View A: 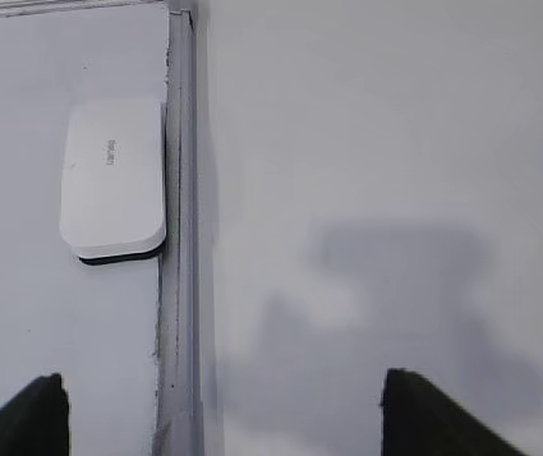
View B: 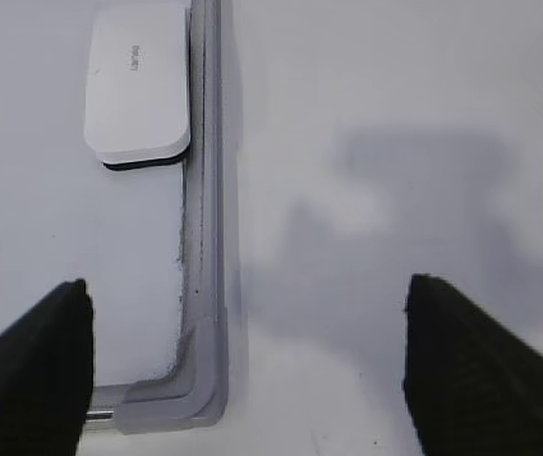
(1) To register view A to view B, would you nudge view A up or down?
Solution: up
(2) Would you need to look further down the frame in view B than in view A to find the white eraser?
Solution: no
